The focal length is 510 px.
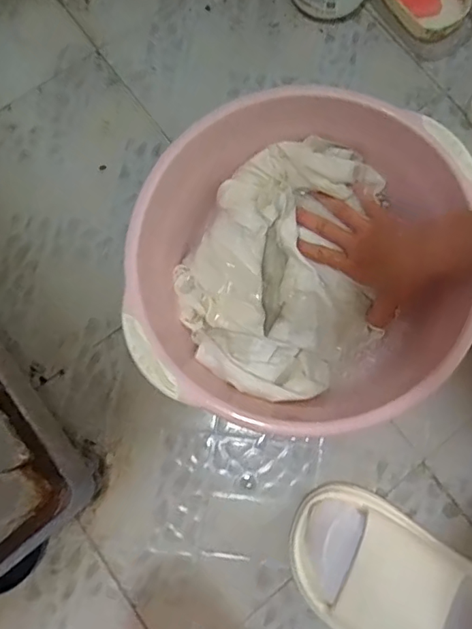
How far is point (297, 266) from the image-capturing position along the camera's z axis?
1.653 feet

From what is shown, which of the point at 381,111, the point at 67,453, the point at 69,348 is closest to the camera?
the point at 381,111

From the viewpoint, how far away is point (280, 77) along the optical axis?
599 mm

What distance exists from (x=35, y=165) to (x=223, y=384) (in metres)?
0.354

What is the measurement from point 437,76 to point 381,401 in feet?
1.319

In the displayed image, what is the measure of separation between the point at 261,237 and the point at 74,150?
262 millimetres

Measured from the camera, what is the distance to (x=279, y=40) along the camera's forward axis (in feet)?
1.996

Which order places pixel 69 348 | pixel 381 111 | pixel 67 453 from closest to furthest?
pixel 381 111 → pixel 67 453 → pixel 69 348

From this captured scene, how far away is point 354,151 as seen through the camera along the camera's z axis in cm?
51.0

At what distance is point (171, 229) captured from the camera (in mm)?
501

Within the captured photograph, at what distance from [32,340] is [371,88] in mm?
486

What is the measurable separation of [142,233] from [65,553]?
31.6cm

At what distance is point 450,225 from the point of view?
396 millimetres

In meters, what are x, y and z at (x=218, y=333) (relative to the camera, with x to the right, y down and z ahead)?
(-0.015, 0.016, 0.497)

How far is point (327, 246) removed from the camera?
51.8 cm

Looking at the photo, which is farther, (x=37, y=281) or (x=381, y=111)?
(x=37, y=281)

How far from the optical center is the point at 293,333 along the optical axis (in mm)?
489

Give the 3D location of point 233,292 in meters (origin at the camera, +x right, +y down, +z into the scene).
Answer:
(-0.001, -0.023, 0.504)

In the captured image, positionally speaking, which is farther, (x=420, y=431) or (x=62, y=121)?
(x=62, y=121)

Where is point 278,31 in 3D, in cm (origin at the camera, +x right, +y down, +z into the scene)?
(5.3, -35.8, 60.9)

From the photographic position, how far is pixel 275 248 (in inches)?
20.28

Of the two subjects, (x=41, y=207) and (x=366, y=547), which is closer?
(x=366, y=547)

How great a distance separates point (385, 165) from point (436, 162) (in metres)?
0.062
